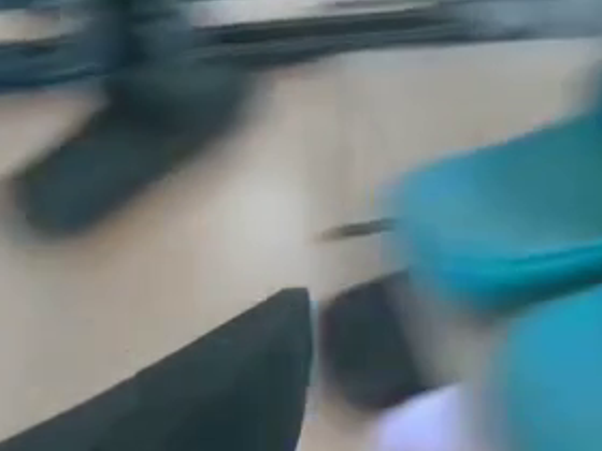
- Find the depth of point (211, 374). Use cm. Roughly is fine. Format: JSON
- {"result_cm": 8}
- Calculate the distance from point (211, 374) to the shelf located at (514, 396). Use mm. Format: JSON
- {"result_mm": 140}
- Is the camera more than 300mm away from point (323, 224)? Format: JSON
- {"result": true}
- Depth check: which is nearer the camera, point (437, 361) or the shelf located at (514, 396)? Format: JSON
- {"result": "shelf located at (514, 396)"}
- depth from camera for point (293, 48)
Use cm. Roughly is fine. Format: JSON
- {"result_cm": 75}
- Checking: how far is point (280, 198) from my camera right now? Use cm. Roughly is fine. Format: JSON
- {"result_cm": 56}
